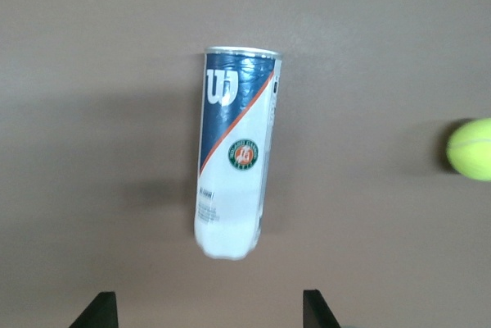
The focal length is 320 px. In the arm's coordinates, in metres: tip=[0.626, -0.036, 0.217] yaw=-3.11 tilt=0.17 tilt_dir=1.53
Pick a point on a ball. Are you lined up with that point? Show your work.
Ball: pixel (470, 142)
Where the gripper would land: (220, 195)
Gap right in the image ≈ 0.261 m
Gap up in the image ≈ 0.047 m
Image right, in the arm's axes = (cos(yaw), sin(yaw)) = (cos(-3.11), sin(-3.11)) = (-1.000, -0.032)
Image up, in the arm's axes = (-sin(yaw), cos(yaw)) = (0.032, -1.000)
Move = gap right · image right + gap up · image up = 0.261 · (-1.000, -0.032) + 0.047 · (0.032, -1.000) = (-0.259, -0.055) m
New position = tip + move = (0.626, -0.036) + (-0.259, -0.055) = (0.367, -0.091) m
Length of the move = √((-0.259)² + (-0.055)²) = 0.265 m
Lined up (within 0.02 m)? 0.265 ≥ 0.02, so no
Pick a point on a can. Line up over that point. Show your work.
Can: pixel (240, 75)
Where the gripper would land: (220, 195)
Gap right in the image ≈ 0.020 m
Gap up in the image ≈ 0.112 m
Image right, in the arm's axes = (cos(yaw), sin(yaw)) = (cos(-3.11), sin(-3.11)) = (-1.000, -0.032)
Image up, in the arm's axes = (-sin(yaw), cos(yaw)) = (0.032, -1.000)
Move = gap right · image right + gap up · image up = 0.020 · (-1.000, -0.032) + 0.112 · (0.032, -1.000) = (-0.016, -0.113) m
New position = tip + move = (0.626, -0.036) + (-0.016, -0.113) = (0.610, -0.149) m
Length of the move = √((-0.016)² + (-0.113)²) = 0.114 m
Lined up to begin with (within 0.02 m)? 0.114 ≥ 0.02, so no
